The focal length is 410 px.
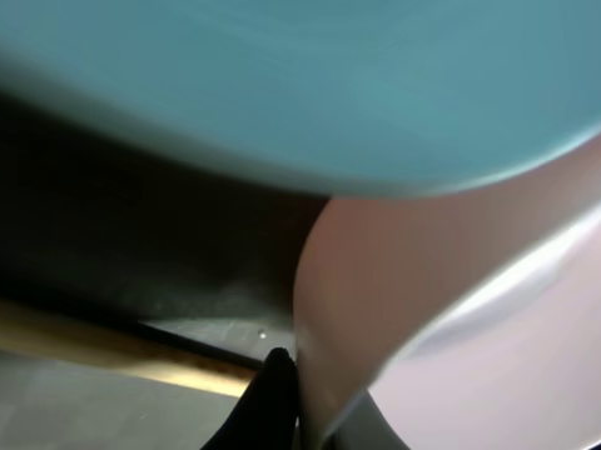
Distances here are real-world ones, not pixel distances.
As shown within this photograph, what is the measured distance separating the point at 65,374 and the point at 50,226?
3.5 centimetres

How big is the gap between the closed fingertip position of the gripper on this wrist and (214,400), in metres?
0.034

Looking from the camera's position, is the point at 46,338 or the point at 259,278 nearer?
the point at 46,338

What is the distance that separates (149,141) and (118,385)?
58 mm

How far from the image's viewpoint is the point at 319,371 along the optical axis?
0.236ft

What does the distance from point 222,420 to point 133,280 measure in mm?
63

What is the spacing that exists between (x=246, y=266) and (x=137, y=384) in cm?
3.8

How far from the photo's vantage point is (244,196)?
84 mm

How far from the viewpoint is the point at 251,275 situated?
96 mm

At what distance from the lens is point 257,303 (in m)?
0.102

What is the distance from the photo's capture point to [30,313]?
70 mm

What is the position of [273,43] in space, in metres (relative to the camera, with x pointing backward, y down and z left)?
(-0.073, -0.033, 0.005)

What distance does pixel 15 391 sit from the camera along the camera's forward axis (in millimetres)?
79

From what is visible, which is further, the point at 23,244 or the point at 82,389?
the point at 82,389

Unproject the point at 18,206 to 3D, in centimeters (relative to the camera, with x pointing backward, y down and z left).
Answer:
(-6.3, -0.3, 4.4)

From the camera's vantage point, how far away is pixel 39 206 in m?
0.065

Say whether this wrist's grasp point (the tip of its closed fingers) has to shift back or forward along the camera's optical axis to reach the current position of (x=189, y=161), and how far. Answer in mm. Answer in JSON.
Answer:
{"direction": "back", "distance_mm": 21}

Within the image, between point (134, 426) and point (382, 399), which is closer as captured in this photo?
point (134, 426)

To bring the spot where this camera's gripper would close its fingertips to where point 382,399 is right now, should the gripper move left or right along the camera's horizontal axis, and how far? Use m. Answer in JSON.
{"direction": "right", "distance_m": 0.026}

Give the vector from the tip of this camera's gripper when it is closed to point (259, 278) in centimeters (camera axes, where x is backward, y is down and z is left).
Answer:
(-0.3, -2.1, 0.9)

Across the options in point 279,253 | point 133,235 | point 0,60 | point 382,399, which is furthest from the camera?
point 382,399

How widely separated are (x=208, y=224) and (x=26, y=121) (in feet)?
0.116

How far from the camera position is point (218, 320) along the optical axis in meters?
0.098

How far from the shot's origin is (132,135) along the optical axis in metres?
0.066

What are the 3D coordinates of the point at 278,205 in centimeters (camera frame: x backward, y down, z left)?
(-8.9, -0.4, 0.5)

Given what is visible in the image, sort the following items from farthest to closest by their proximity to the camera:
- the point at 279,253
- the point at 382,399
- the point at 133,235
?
the point at 382,399, the point at 279,253, the point at 133,235
